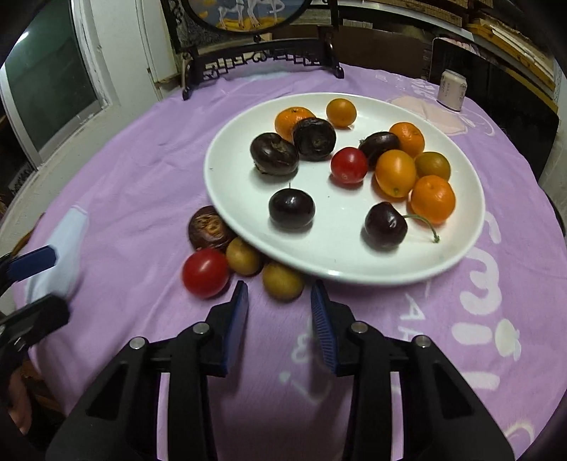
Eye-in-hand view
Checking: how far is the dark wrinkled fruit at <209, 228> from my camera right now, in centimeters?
The depth is 14 cm.
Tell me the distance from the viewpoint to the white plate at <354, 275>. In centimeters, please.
Its depth is about 10 cm.
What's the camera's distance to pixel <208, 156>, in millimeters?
It's about 170 mm away.
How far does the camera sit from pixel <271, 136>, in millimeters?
Somewhere near 171 mm.
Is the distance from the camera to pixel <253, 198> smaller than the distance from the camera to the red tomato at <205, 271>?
No.
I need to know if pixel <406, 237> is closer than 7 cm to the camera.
No.
